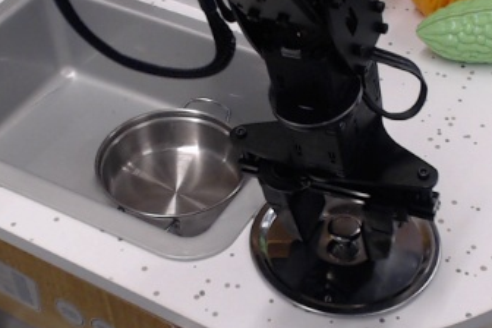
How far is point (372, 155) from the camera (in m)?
0.41
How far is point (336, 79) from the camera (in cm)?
35.9
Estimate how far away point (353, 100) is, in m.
0.37
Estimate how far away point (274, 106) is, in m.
0.38
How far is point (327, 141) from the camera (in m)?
0.39
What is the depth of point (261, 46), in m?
0.35
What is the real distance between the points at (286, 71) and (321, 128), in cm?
2.9
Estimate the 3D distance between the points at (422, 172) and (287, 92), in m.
0.07
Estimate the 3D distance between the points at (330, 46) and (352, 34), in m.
0.01
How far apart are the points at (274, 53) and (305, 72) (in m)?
0.01
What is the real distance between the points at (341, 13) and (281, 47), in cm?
3.2
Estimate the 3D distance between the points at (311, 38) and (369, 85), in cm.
6.0
